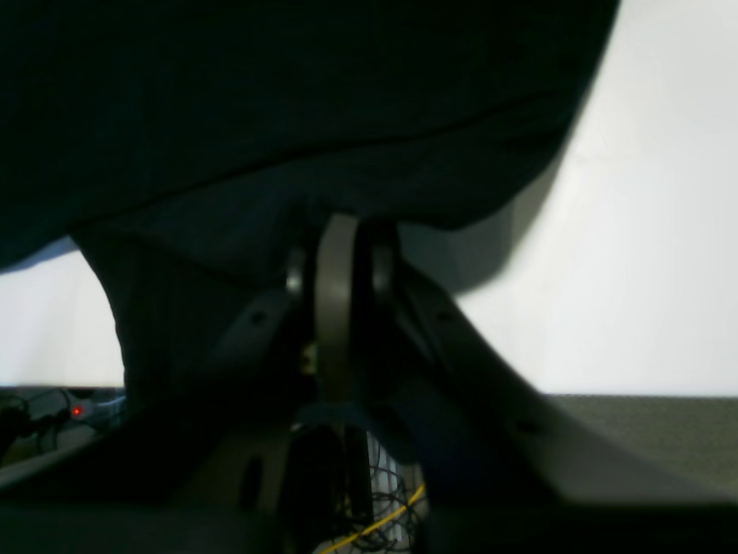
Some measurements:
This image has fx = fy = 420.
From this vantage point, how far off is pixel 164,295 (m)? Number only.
0.190
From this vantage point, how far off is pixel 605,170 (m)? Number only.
0.151
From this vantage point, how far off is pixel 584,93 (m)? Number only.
0.151
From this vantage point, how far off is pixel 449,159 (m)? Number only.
0.148
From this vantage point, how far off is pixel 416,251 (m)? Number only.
0.167
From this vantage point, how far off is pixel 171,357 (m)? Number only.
0.185
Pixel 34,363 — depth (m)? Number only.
0.254
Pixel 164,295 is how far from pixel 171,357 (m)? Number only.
0.028
